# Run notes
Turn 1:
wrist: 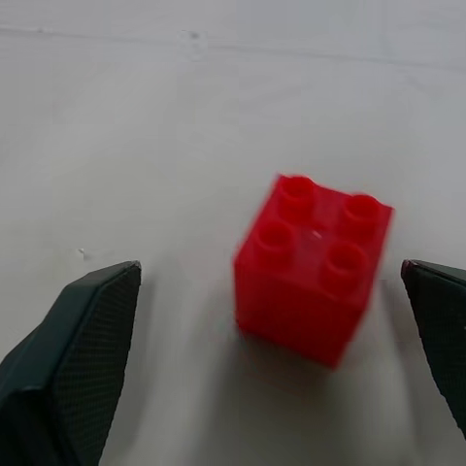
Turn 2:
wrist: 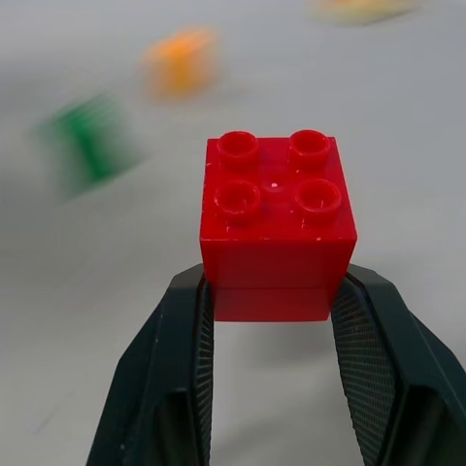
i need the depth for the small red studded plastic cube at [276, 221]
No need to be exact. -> Approx. 8 centimeters.
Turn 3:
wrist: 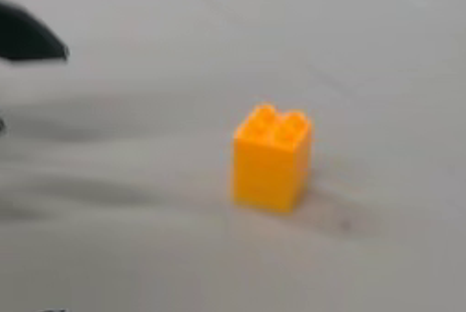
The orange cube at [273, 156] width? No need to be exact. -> Approx. 4 centimeters.
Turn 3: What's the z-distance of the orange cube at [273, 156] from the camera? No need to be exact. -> Approx. 33 centimeters.
